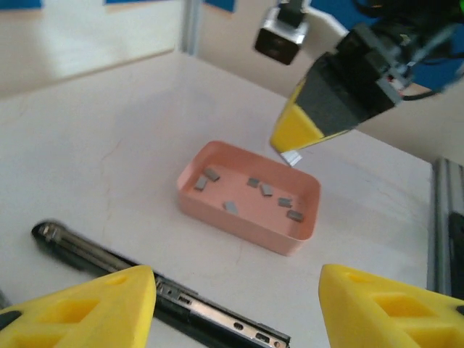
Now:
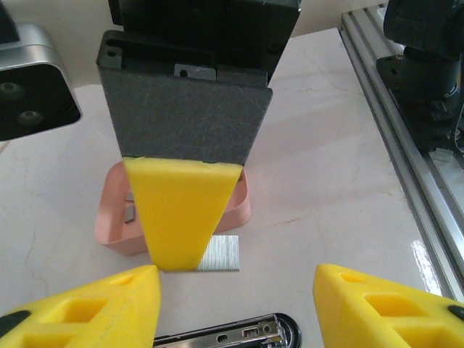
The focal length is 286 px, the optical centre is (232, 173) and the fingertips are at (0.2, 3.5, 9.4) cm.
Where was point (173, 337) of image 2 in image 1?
[201, 298]
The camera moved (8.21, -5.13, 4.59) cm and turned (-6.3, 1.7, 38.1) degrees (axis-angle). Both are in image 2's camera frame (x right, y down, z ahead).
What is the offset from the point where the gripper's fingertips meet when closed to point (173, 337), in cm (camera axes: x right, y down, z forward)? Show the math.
Same point in image 1: (201, 298)
Lens distortion: small
With the camera's turn undone = (201, 298) rotated by (6.3, -1.7, -38.1) degrees = (265, 260)
Parallax in x = 265 − 173 = 92 px
Pixels from centre = 265 − 232 = 33 px
Depth = (focal length × move right − pixels from centre × move ahead) / parallax = (286 × 8.21 − 33 × 4.59) / 92 = (2348.06 − 151.47) / 92 = 2196.59 / 92 = 23.9 cm
Right of the camera ≈ -5.0 cm
Down from the camera ≈ 13.9 cm
From the fingertips = (right, down, depth) − fingertips = (-5.0, 13.9, 23.9) − (0.2, 3.5, 9.4) = (-5.2, 10.4, 14.5) cm
Between the fingers? no
